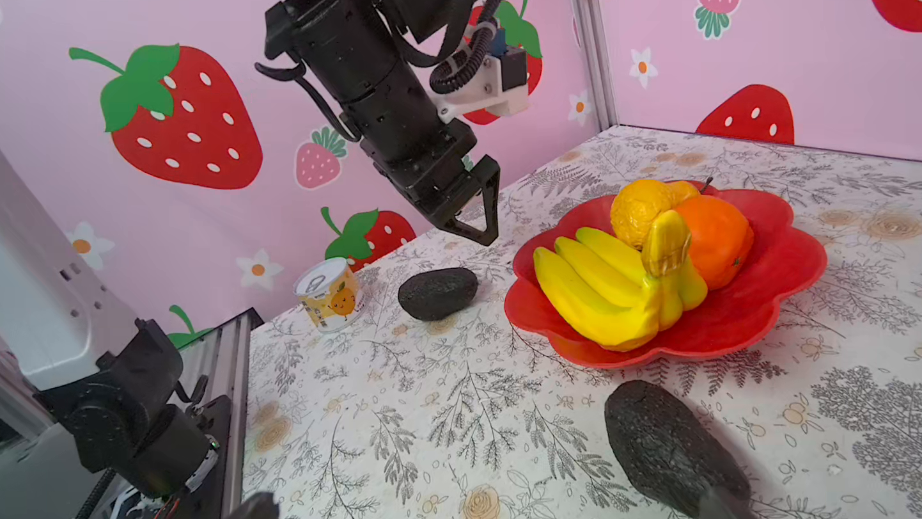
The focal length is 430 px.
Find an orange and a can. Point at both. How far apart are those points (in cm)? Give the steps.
Orange: at (720, 227), depth ≈ 34.8 cm
Can: at (327, 288), depth ≈ 53.5 cm
Difference in the image plane ≈ 39.3 cm
Depth difference = 53.5 - 34.8 = 18.7 cm
Straight-line distance = √(difference in the image plane² + depth difference²) = √(39.3² + 18.7²) = 43.5 cm
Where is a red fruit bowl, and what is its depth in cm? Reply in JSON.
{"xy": [733, 320], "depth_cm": 31.8}
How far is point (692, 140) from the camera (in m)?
0.651
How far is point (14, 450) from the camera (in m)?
0.594
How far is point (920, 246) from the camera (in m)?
0.353
